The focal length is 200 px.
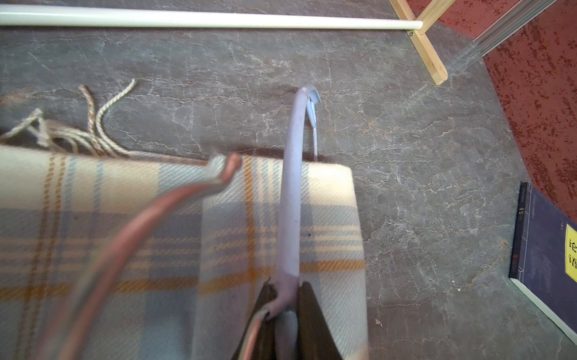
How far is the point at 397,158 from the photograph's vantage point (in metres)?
0.283

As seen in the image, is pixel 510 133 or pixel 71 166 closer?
pixel 71 166

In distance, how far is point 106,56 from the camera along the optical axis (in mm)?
198

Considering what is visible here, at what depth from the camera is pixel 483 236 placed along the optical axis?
290mm

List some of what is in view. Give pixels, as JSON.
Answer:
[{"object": "hanger", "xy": [291, 187]}]

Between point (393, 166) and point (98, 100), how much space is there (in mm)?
334

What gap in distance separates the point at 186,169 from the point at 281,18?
0.223 metres

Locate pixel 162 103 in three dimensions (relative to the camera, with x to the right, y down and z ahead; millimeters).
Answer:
(-123, -70, 202)

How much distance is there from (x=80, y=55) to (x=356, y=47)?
13.84 inches

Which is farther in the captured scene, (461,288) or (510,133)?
(510,133)

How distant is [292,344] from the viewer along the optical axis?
0.071 metres

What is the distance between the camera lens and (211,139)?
20.6 cm

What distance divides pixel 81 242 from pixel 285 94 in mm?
228

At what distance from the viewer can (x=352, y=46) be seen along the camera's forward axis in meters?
0.327

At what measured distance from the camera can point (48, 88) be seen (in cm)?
17.4

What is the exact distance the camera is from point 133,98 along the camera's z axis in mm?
194

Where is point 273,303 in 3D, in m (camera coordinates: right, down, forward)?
(-0.005, 0.045, 0.078)

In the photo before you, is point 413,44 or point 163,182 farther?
point 413,44
